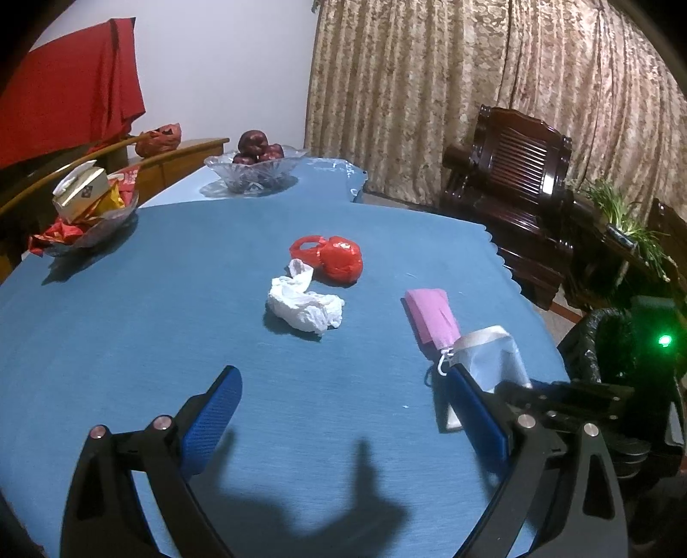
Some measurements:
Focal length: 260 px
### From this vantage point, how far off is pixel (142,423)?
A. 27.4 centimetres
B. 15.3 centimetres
B

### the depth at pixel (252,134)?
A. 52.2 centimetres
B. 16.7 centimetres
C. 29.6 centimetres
A

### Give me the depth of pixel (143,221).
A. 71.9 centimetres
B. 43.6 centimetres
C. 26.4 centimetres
B

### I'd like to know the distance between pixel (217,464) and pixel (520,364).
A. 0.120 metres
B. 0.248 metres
B

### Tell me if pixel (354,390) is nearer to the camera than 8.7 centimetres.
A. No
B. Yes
A

